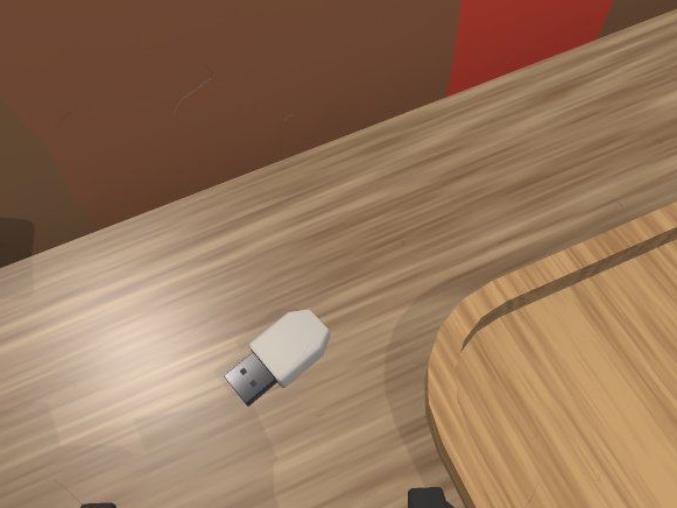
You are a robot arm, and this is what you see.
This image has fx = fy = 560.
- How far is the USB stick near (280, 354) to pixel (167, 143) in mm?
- 85 millimeters.
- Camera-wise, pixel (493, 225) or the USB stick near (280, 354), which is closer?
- The USB stick near (280, 354).
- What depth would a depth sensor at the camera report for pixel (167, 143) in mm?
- 197 millimeters.
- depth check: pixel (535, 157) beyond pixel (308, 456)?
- Yes.
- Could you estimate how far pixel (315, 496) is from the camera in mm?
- 162 millimeters.
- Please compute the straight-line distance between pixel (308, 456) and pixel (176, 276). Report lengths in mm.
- 81 millimeters.
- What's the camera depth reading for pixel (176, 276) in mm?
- 204 millimeters.
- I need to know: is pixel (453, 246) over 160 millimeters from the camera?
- Yes.
